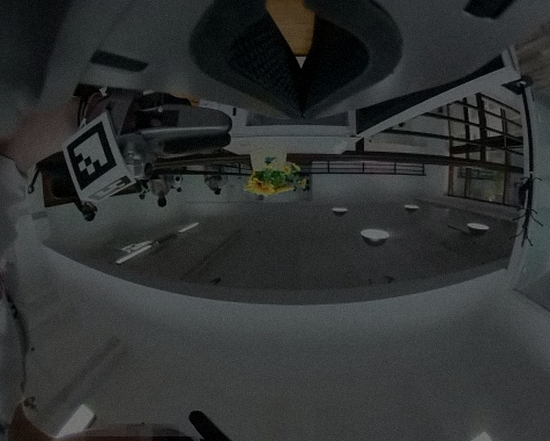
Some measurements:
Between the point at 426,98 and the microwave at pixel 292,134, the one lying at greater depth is the microwave at pixel 292,134.
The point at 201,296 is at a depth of 1.49 m.
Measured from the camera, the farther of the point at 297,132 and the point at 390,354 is the point at 390,354.
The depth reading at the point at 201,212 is 5.81 m.
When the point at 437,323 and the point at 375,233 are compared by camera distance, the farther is the point at 375,233.
